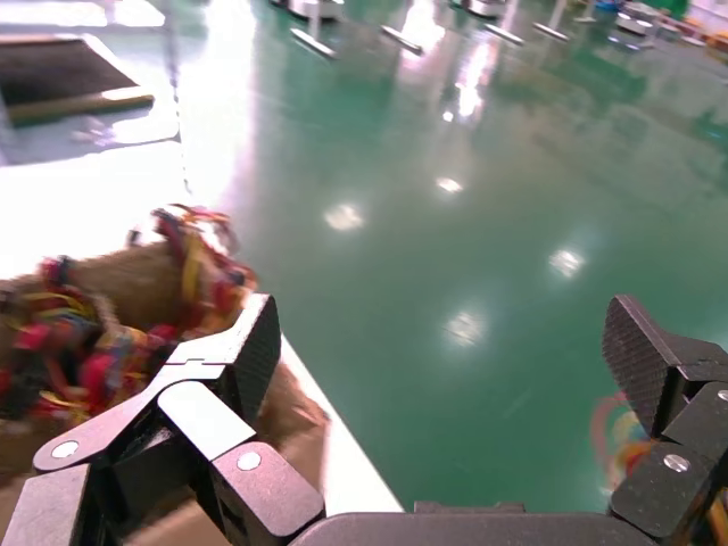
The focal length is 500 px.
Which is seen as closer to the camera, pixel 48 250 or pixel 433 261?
pixel 48 250

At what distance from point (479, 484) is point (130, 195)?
1046 mm

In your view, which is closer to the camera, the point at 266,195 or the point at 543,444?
the point at 543,444

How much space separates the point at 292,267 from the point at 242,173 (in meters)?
0.597

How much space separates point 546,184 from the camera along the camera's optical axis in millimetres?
2452

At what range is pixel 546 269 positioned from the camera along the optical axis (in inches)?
76.56

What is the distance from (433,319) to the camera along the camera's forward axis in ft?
5.434

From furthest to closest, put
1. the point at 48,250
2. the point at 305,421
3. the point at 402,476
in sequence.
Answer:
the point at 402,476, the point at 48,250, the point at 305,421

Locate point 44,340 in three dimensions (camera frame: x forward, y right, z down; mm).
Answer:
(402, -245, 52)

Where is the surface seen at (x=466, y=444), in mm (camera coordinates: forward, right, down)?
(1328, 282, 468)

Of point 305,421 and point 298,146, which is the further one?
point 298,146

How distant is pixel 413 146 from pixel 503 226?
69.8 centimetres

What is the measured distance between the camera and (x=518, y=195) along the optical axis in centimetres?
233.5

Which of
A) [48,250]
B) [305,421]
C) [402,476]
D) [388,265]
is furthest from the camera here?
[388,265]

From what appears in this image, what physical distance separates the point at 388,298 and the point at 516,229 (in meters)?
0.778

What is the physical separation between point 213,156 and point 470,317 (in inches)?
50.64

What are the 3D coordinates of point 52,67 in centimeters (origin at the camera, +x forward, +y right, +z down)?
(162.7, -96.1, -63.8)

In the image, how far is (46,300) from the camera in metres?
0.419

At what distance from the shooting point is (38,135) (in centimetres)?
149.1

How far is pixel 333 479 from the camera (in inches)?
22.92

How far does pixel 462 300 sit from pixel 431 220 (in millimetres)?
469

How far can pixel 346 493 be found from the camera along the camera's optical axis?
22.46 inches

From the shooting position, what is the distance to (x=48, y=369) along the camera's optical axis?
1.313ft
